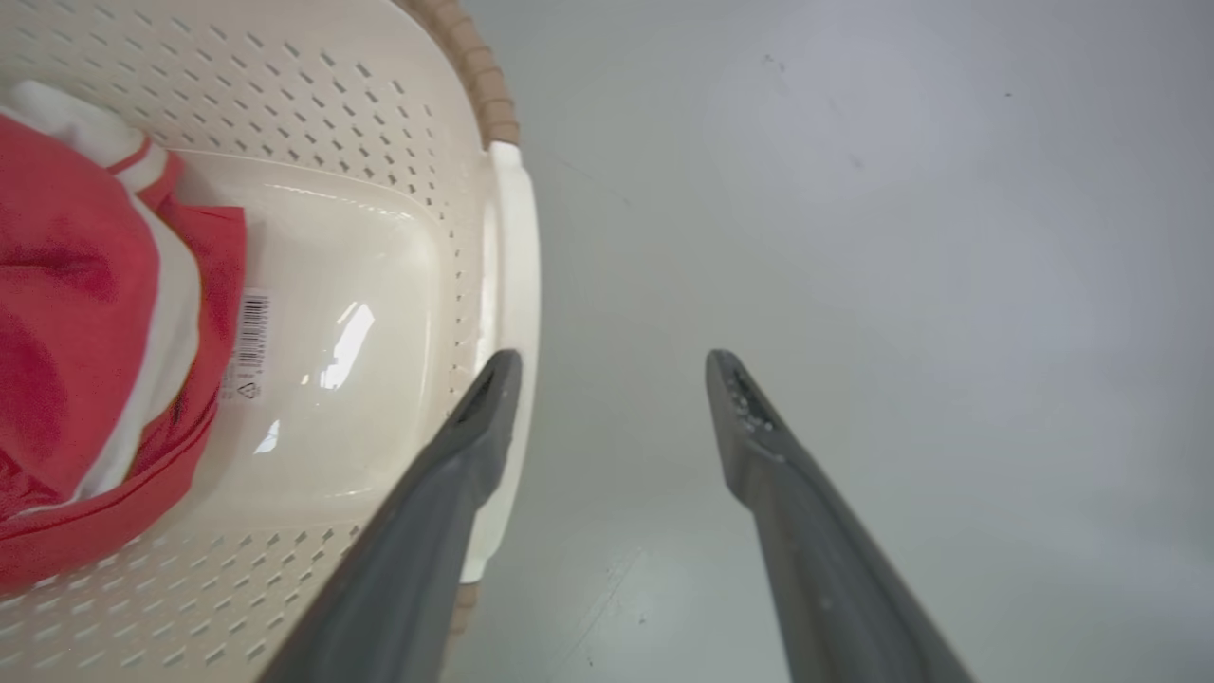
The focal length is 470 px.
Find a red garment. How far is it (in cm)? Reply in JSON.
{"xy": [209, 230], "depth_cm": 20.5}
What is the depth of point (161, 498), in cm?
20.5
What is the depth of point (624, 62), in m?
0.312
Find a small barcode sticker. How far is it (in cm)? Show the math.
Pixel: (242, 390)
Edges: (240, 403), (257, 289)
Apparent size = sqrt((257 - 240)^2 + (403 - 289)^2) = 115 px
True size ≈ 5.9 cm
Depth = focal length * true size / apparent size = 470 * 5.9 / 115 = 24.1 cm
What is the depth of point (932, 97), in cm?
35.4
